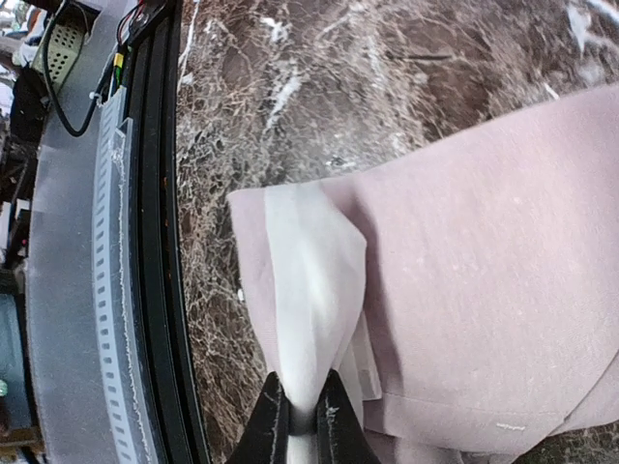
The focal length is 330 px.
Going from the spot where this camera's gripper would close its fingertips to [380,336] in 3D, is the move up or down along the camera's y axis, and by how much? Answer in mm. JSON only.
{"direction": "up", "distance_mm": 20}

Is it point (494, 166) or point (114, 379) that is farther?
point (114, 379)

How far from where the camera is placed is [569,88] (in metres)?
0.073

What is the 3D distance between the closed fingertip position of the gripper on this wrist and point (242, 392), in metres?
0.050

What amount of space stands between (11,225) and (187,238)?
749mm

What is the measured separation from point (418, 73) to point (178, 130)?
0.143 meters

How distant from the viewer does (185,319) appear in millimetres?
160

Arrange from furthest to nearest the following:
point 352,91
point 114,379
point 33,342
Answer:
1. point 33,342
2. point 114,379
3. point 352,91

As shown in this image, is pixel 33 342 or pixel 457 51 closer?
pixel 457 51

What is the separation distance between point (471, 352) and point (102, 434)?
0.964 ft

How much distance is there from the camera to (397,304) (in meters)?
0.092

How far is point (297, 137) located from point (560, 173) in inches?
3.83

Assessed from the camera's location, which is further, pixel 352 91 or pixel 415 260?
pixel 352 91

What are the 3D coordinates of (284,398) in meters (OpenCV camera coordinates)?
(-0.004, 0.041, 0.074)

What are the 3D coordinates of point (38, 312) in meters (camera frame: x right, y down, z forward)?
(-0.393, 0.121, 0.379)

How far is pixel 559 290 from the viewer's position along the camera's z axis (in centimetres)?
6.3

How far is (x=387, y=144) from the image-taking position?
0.108 meters

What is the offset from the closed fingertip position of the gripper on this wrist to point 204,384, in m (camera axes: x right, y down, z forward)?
(-0.047, 0.023, 0.053)

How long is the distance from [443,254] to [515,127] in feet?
0.139

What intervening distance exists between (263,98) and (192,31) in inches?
4.59

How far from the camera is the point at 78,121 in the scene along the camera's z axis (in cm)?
34.1

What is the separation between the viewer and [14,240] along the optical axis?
0.540m

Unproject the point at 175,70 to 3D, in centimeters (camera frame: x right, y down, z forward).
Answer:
(-8.8, -11.4, 20.4)

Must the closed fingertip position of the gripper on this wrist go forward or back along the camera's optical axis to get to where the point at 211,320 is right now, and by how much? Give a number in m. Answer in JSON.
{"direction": "forward", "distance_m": 0.054}

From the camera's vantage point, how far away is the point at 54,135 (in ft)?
1.427

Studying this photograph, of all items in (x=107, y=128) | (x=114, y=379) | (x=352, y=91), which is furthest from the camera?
(x=107, y=128)

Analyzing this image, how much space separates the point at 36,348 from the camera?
0.390m
